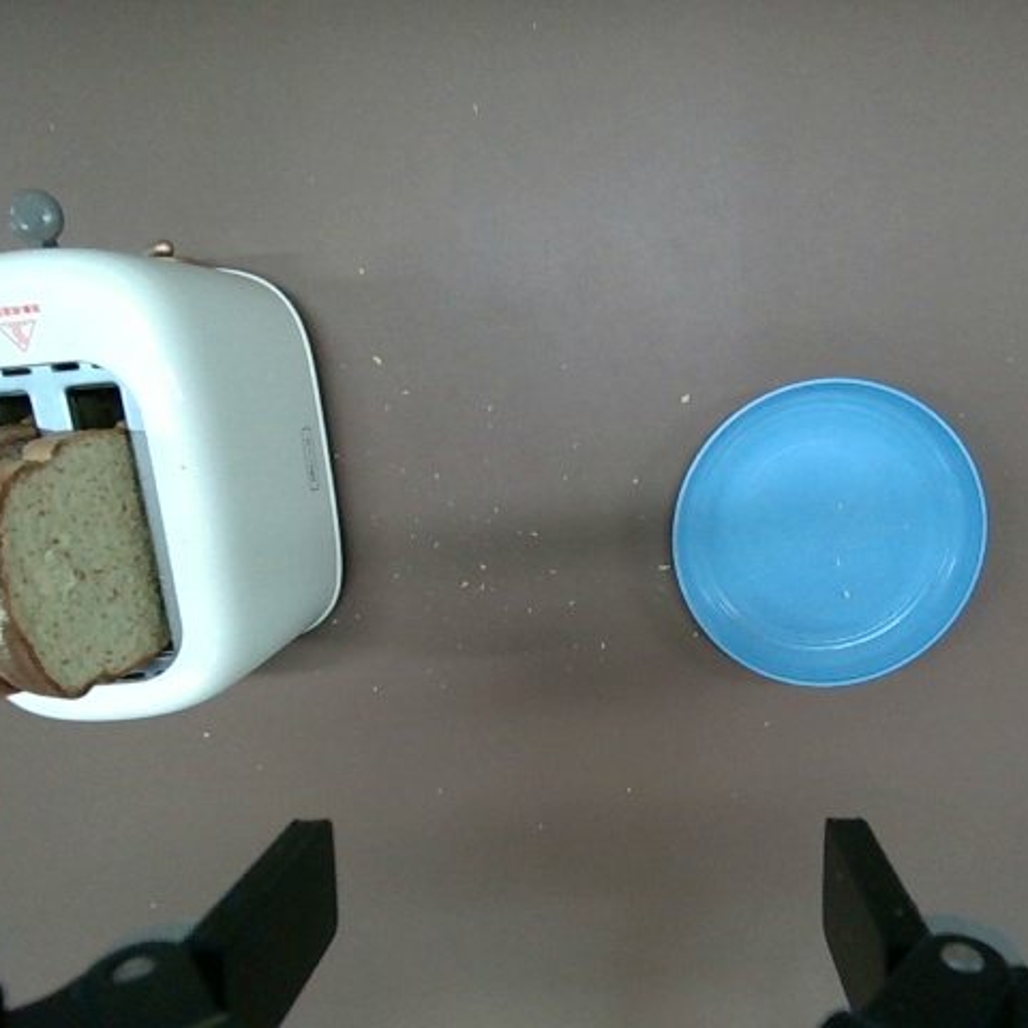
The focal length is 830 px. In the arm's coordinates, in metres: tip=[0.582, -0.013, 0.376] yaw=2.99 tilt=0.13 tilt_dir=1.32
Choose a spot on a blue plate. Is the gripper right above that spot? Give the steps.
Blue plate: pixel (832, 532)
Spot straight below the gripper: (626, 491)
Error right in the picture: about 0.134 m
Error up in the picture: about -0.028 m
Picture right, in the arm's axes = (cos(yaw), sin(yaw)) = (cos(2.99), sin(2.99)) = (-0.989, 0.151)
Picture up, in the arm's axes = (-sin(yaw), cos(yaw)) = (-0.151, -0.989)
Move = error right * picture right + error up * picture up = 0.134 * (-0.989, 0.151) + (-0.028) * (-0.151, -0.989) = (-0.128, 0.048) m
Goal = tip + move = (0.582, -0.013) + (-0.128, 0.048) = (0.454, 0.035) m
Distance to move = sqrt((-0.128)^2 + 0.048^2) = 0.137 m
Lined up (within 0.02 m)? 0.137 >= 0.02, so no
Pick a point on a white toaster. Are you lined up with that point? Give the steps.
White toaster: pixel (243, 474)
Spot straight below the gripper: (626, 491)
Error right in the picture: about -0.186 m
Error up in the picture: about 0.034 m
Picture right, in the arm's axes = (cos(yaw), sin(yaw)) = (cos(2.99), sin(2.99)) = (-0.989, 0.151)
Picture up, in the arm's axes = (-sin(yaw), cos(yaw)) = (-0.151, -0.989)
Move = error right * picture right + error up * picture up = -0.186 * (-0.989, 0.151) + 0.034 * (-0.151, -0.989) = (0.179, -0.062) m
Goal = tip + move = (0.582, -0.013) + (0.179, -0.062) = (0.761, -0.075) m
Distance to move = sqrt(0.179^2 + (-0.062)^2) = 0.189 m
Lined up (within 0.02 m)? 0.189 >= 0.02, so no
